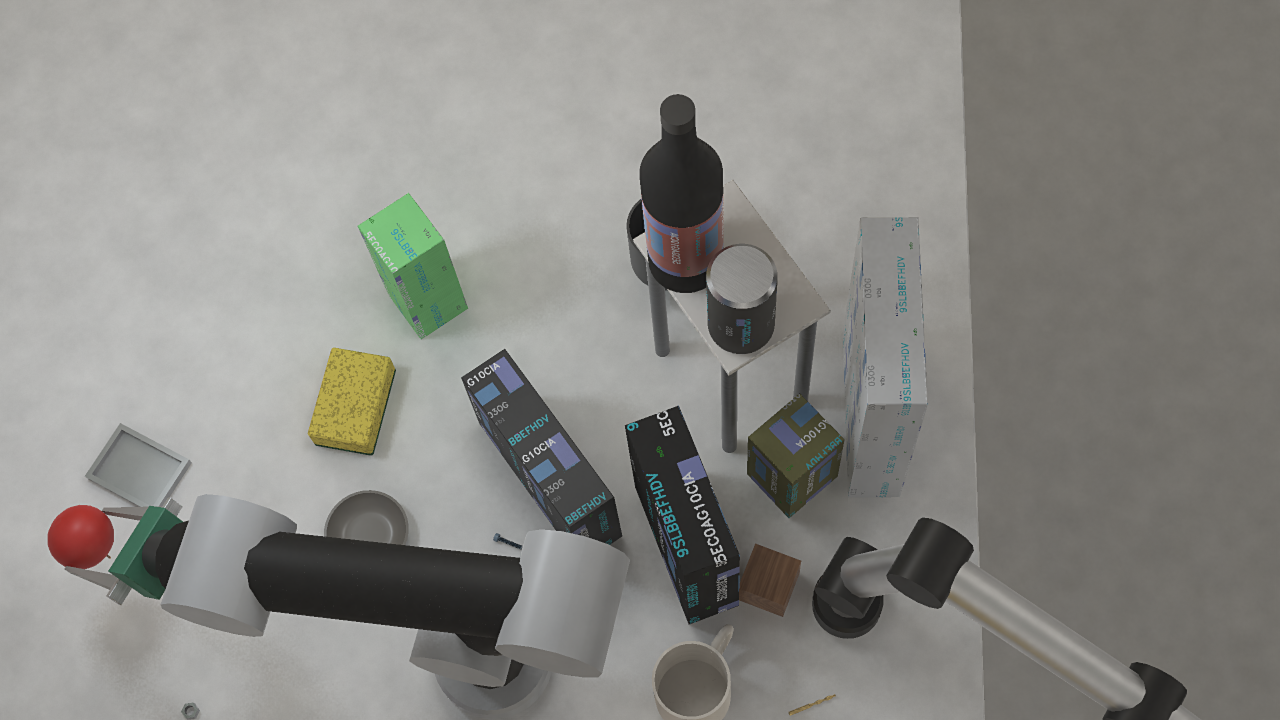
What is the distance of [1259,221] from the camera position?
2.939 metres

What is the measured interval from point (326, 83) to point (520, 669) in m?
0.789

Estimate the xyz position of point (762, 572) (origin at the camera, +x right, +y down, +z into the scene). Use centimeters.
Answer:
(13.1, 22.7, 189.6)

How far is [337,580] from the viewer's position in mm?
1585

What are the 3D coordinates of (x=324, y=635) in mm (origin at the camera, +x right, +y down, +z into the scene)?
(-346, 302, 1948)

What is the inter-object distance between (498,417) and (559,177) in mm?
392

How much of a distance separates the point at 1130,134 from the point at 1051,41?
8.64 inches

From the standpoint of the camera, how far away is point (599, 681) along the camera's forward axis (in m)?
1.915

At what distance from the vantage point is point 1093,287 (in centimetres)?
291.0

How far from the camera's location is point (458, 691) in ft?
6.178

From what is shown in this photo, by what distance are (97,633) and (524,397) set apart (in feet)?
1.806

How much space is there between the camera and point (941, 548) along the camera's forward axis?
1608 mm

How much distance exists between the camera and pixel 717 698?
189.8 cm

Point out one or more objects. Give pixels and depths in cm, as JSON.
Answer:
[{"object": "box", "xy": [684, 514], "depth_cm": 175.8}, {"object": "cube", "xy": [769, 580], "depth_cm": 189.3}]

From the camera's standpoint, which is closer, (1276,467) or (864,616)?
(864,616)

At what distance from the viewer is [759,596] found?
1.888m

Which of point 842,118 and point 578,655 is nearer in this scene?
point 578,655

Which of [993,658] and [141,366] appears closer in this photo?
[141,366]
